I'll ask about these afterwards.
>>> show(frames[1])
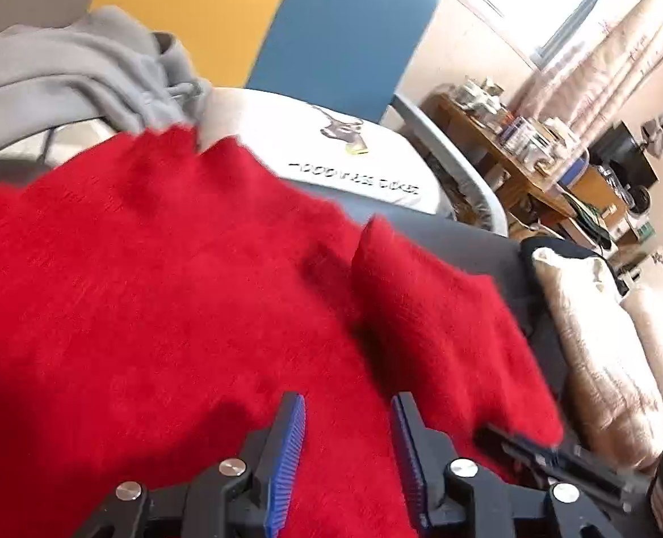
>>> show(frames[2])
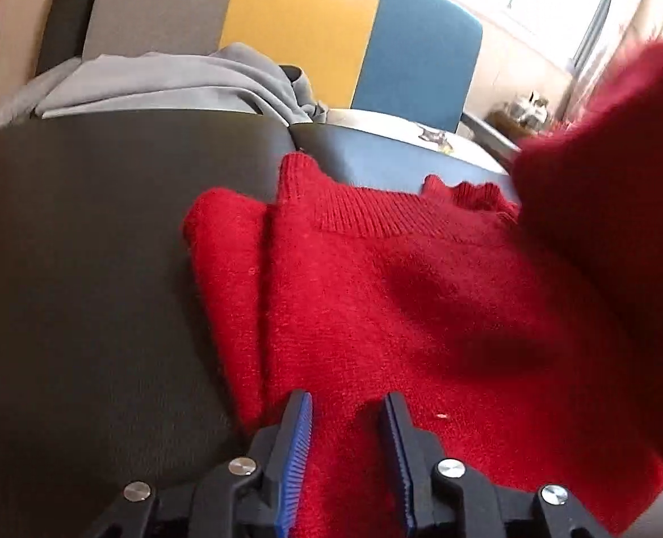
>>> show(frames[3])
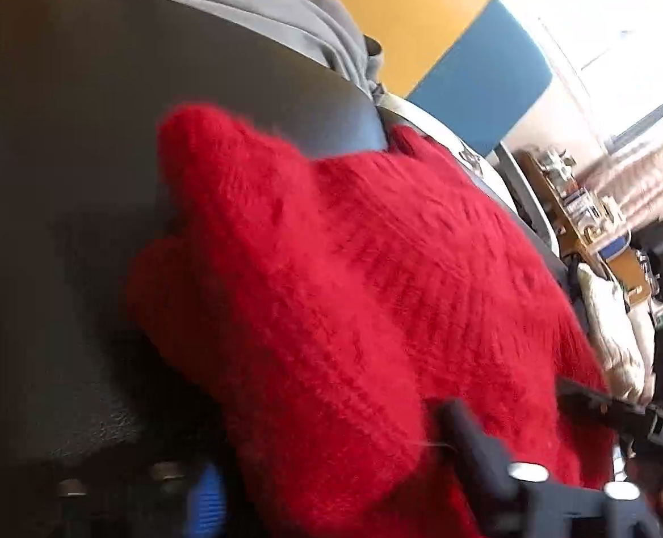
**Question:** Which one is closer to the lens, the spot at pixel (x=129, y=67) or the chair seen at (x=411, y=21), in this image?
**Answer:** Going with the spot at pixel (x=129, y=67).

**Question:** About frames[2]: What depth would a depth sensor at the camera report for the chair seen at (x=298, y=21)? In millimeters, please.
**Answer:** It's 737 mm away.

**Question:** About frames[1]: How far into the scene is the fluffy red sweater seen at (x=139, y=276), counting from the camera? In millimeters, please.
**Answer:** About 149 mm.

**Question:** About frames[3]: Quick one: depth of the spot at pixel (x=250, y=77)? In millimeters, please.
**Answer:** Close to 266 mm.

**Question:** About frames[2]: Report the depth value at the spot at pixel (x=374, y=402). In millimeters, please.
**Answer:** Around 115 mm.

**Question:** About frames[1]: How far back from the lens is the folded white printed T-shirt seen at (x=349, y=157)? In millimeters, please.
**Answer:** I'd estimate 573 mm.

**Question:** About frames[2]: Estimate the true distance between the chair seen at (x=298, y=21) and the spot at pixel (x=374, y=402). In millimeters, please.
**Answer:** About 940 mm, straight-line.

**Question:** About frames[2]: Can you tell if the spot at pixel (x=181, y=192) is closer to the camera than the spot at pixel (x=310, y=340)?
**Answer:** No.

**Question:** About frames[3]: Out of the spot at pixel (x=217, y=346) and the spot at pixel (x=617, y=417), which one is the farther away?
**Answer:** It's the spot at pixel (x=617, y=417).

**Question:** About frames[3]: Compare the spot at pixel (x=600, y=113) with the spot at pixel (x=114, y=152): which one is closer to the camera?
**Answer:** the spot at pixel (x=114, y=152)

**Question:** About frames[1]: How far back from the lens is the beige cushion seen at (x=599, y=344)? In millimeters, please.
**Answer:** That's 288 mm.

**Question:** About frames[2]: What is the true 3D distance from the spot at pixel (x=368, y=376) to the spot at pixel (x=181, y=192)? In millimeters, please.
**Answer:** My estimate is 204 mm.

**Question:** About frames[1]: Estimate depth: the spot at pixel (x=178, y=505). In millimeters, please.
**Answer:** 63 mm, roughly.

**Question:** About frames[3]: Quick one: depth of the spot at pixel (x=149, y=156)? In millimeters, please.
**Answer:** It's 163 mm away.

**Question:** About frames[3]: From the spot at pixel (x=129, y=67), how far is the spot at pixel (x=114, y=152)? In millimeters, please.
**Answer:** ~98 mm

